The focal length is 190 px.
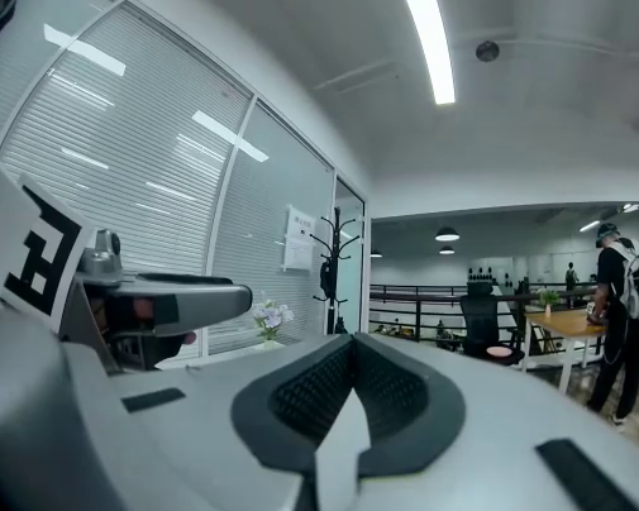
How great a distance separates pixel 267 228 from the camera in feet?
4.129

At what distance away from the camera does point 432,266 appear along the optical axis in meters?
5.244

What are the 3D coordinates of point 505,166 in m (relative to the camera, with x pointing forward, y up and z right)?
(1.633, 1.174, 2.437)

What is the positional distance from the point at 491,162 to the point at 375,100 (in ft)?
6.061

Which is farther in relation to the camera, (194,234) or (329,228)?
(329,228)

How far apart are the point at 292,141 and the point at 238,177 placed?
2.095ft

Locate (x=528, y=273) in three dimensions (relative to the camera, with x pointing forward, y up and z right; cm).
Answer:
(356.5, -69.1, 597.2)

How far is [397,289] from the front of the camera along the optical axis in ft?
18.869

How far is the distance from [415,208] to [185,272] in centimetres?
261.0

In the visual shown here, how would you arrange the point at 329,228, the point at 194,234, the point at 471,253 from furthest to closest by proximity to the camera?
the point at 471,253 → the point at 329,228 → the point at 194,234

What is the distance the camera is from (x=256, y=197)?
1178 mm

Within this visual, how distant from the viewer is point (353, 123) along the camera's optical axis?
2267 millimetres

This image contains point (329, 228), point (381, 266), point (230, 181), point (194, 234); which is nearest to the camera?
point (194, 234)

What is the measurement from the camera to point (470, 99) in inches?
60.81

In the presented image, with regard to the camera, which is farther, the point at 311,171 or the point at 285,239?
the point at 311,171

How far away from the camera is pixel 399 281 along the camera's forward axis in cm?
576.8

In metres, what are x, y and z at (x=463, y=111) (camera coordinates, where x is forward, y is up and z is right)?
(1.762, 2.032, 1.964)

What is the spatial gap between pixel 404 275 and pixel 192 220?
5926 millimetres

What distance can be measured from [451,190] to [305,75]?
2269mm

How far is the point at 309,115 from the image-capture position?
1.550 m

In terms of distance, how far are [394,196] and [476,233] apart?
3.914 metres

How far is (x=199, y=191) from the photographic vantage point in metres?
0.888

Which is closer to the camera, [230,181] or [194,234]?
[194,234]
